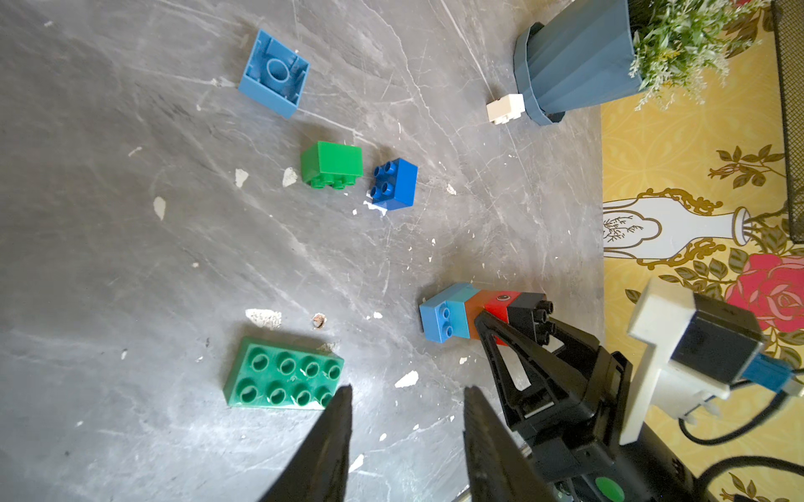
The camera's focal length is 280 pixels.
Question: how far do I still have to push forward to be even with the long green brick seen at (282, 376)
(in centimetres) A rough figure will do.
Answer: 6 centimetres

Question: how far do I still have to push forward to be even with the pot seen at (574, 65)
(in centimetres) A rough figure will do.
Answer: 34 centimetres

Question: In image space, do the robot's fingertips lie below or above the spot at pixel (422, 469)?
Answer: above

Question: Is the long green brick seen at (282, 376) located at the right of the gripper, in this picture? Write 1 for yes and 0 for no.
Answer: 0

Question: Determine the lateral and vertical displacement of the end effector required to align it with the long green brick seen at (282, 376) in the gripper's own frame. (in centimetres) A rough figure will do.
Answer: 7 centimetres to the left; 6 centimetres down

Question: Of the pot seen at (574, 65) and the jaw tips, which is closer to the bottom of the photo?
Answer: the jaw tips

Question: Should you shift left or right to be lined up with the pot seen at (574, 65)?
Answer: right

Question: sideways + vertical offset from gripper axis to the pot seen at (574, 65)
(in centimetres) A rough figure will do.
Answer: 21 centimetres to the right; 12 centimetres up

